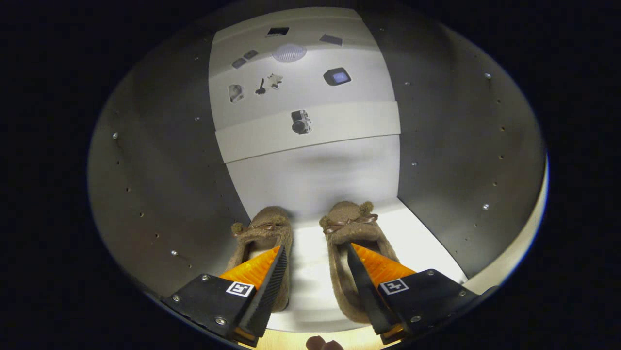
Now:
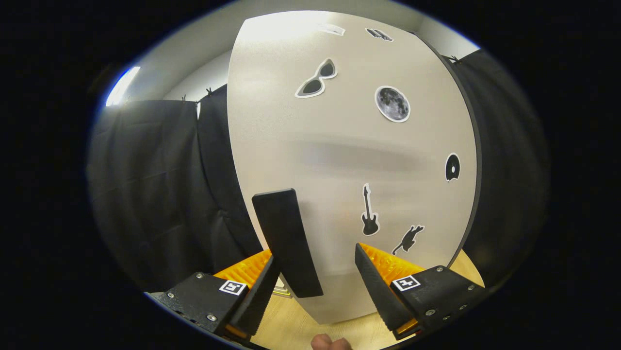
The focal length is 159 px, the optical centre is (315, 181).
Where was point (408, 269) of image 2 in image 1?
on the gripper
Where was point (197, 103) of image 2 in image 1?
out of view
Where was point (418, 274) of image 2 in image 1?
on the gripper
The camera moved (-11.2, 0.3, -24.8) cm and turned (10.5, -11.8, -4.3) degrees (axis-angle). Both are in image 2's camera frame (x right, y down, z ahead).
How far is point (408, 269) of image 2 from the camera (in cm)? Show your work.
Match in image 1: it moves with the camera, so can't triangulate
Estimated depth ≈ 8.1 cm
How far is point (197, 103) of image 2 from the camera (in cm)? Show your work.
Match in image 1: out of view, so can't triangulate
Estimated depth ≈ 82.9 cm
